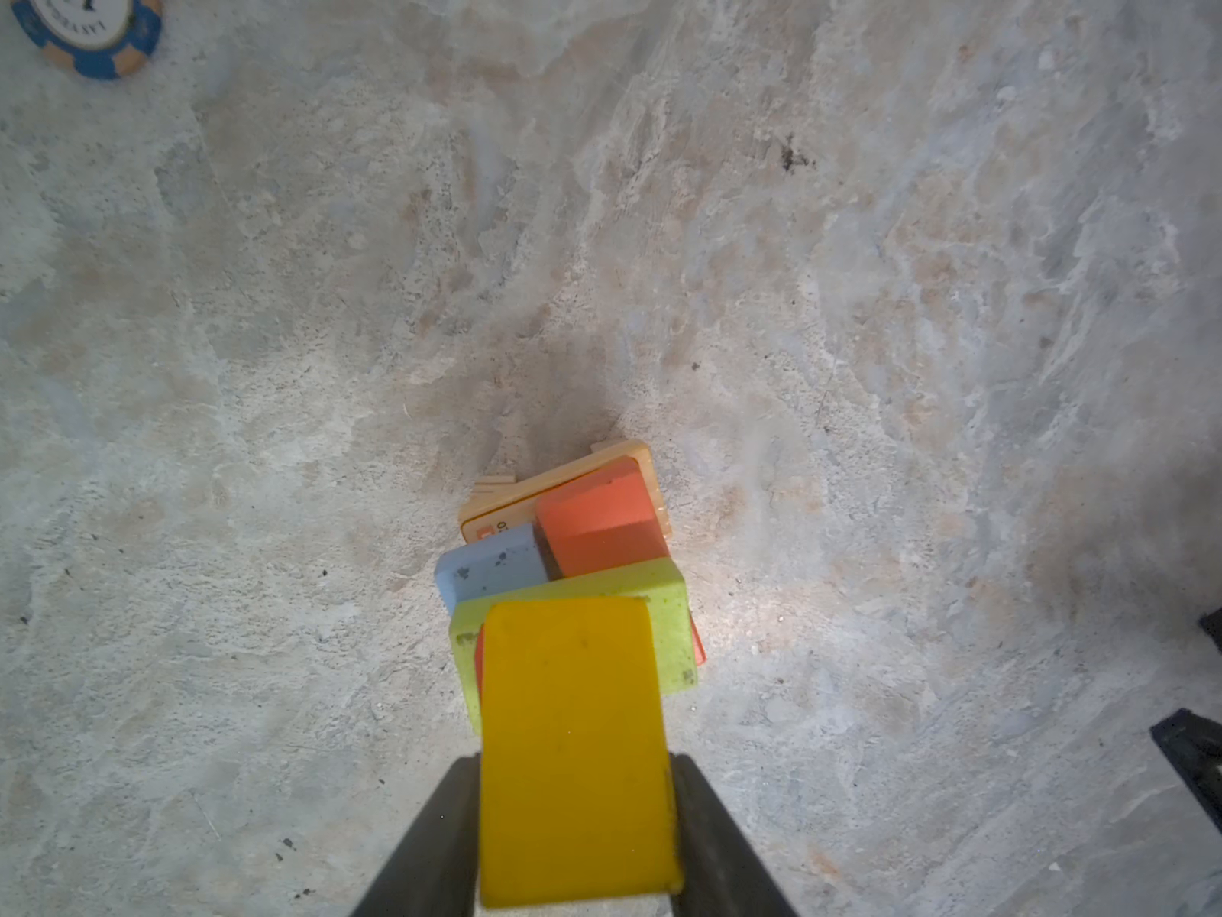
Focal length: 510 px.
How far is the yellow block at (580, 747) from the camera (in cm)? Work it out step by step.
Actual span ≈ 2.9 cm
Edge pixels: (481, 756), (665, 741)
Span in pixels = √((665 − 481)² + (756 − 741)²) = 185 px
Depth = focal length × actual span / span in pixels = 510 × 2.9 / 185 = 8.0 cm
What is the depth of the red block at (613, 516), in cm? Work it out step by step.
Actual span ≈ 3.0 cm
Edge pixels: (546, 539), (652, 504)
Span in pixels = √((652 − 546)² + (539 − 504)²) = 112 px
Depth = focal length × actual span / span in pixels = 510 × 3.0 / 112 = 13.7 cm
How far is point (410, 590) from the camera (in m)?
0.201
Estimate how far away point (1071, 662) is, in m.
0.237
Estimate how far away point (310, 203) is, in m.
0.166
